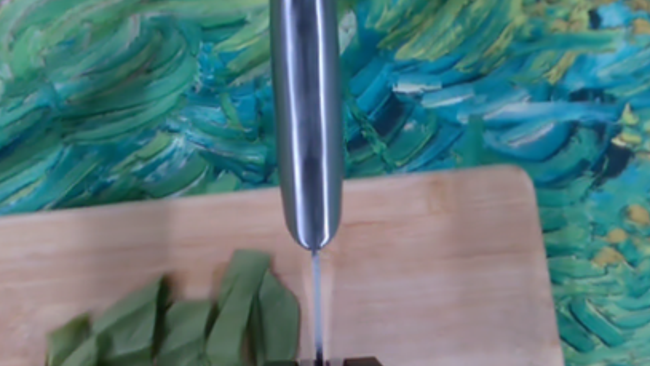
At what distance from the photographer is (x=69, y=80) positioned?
1.067 ft

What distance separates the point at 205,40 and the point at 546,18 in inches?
6.43

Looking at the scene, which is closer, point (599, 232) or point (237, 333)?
point (237, 333)

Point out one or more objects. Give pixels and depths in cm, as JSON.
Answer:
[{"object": "steel-handled knife", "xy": [305, 79], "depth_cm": 16.5}]

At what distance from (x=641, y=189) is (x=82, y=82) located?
0.26 metres

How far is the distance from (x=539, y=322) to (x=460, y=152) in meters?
0.08

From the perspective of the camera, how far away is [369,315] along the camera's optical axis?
305 millimetres

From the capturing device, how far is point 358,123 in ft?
1.10

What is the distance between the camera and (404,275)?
0.31 meters

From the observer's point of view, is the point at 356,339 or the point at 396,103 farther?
the point at 396,103

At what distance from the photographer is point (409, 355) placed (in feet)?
0.99

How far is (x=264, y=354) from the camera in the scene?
0.29 m

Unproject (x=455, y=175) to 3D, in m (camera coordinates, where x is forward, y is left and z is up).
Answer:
(0.320, -0.058, 0.004)

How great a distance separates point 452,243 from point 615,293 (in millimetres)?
82

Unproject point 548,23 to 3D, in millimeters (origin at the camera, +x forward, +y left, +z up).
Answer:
(348, -108, 77)

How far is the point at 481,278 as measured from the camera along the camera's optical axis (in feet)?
1.02

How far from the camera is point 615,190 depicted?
33.7cm
